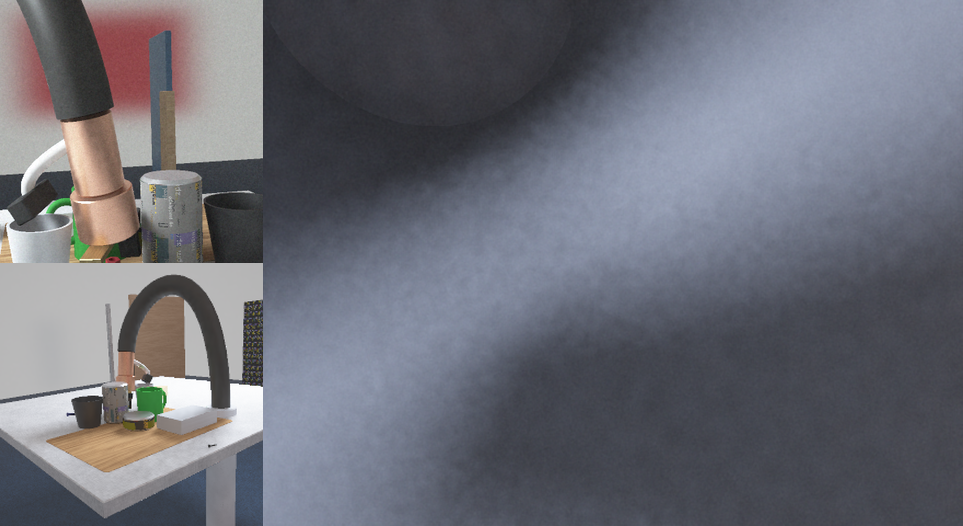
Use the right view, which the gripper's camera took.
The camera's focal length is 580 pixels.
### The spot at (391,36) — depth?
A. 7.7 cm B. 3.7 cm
A.

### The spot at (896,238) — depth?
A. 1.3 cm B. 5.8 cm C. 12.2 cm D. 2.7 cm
D.

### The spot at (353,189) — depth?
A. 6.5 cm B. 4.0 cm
A.

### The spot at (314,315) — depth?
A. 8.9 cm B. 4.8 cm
B.

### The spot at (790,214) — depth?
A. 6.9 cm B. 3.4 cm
B.

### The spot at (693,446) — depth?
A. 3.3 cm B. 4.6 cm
A.

